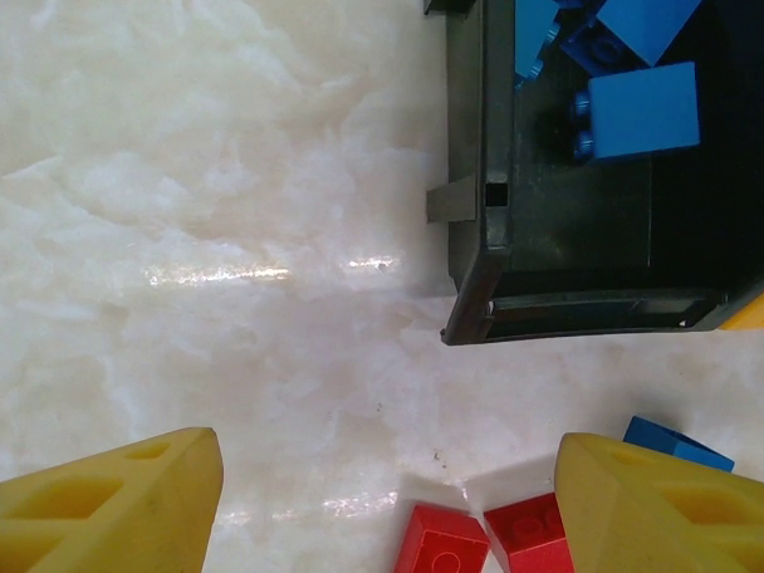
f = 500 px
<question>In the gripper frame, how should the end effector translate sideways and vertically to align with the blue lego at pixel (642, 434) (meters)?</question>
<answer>It's 0.123 m right and 0.100 m down.</answer>
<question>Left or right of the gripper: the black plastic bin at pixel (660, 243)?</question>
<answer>Right.</answer>
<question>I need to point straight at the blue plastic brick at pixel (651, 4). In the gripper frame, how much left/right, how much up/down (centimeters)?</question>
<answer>You'd move 10.4 cm right and 8.4 cm up.</answer>
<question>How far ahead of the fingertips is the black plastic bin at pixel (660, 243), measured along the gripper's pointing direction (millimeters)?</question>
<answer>145 mm forward.</answer>
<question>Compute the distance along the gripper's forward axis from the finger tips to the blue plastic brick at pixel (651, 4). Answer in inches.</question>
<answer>Approximately 6.0 in.</answer>
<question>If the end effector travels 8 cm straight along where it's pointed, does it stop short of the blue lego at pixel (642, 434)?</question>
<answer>Yes</answer>
